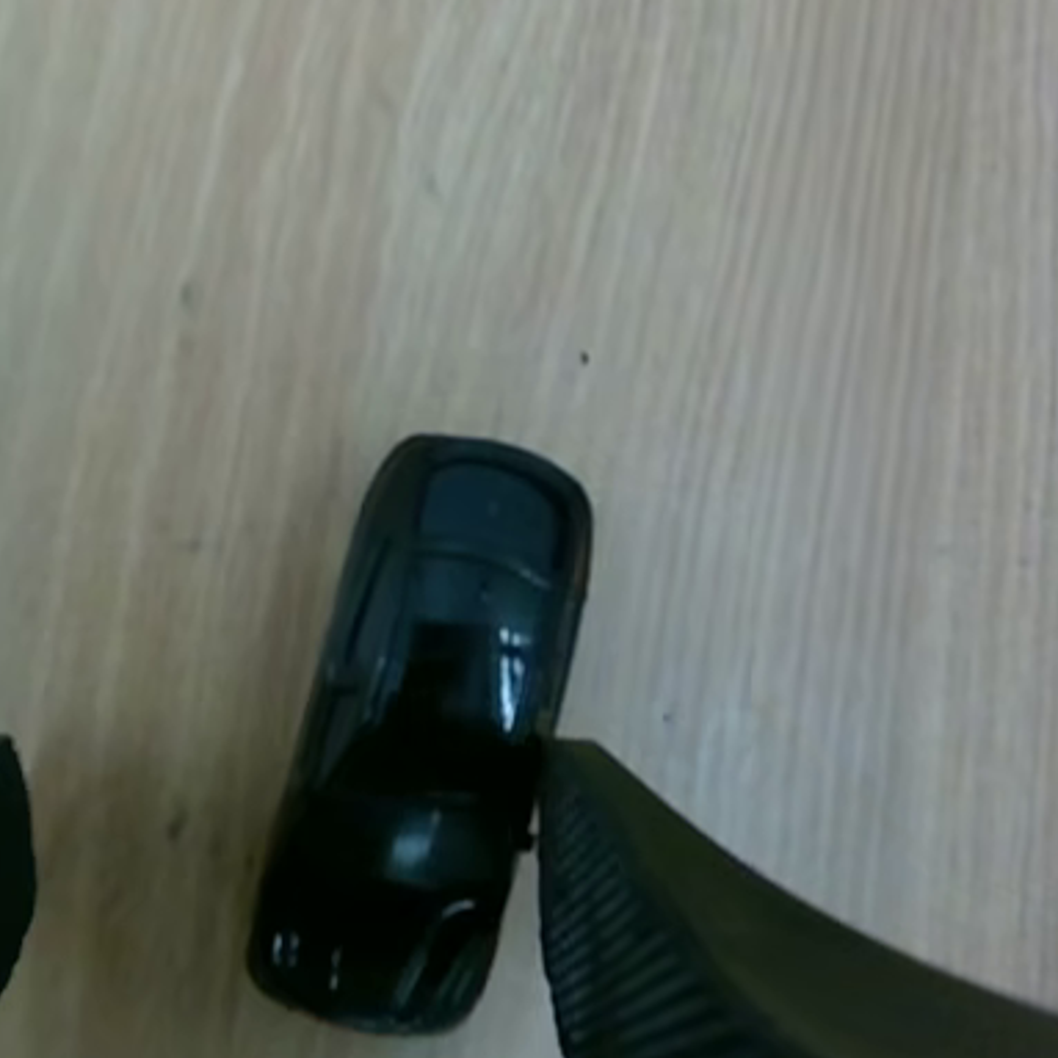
**Question:** Hey, how wide's the car in cm? Number only.
**Answer:** 2.6

**Question:** Give me the range from the camera to the car. Answer in cm. Number only.
**Answer:** 11.4

**Question:** Compute the real length of the car. Answer in cm. Number only.
**Answer:** 6.5

